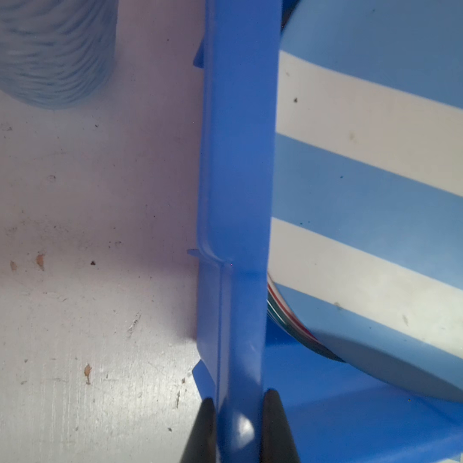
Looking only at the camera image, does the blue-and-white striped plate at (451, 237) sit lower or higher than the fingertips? In the camera image, the blue-and-white striped plate at (451, 237) appears higher than the fingertips.
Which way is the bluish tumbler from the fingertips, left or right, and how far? It's 5.6 centimetres to the left.
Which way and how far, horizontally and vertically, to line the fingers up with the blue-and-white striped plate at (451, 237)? 9.3 centimetres to the right and 4.2 centimetres up should do it.
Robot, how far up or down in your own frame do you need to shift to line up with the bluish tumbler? Around 10.2 centimetres up, I think.
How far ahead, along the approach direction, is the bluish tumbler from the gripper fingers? 4.8 centimetres from the fingertips.
